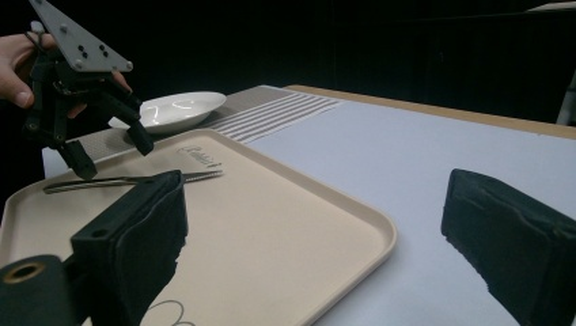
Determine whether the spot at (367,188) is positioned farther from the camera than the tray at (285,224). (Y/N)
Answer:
Y
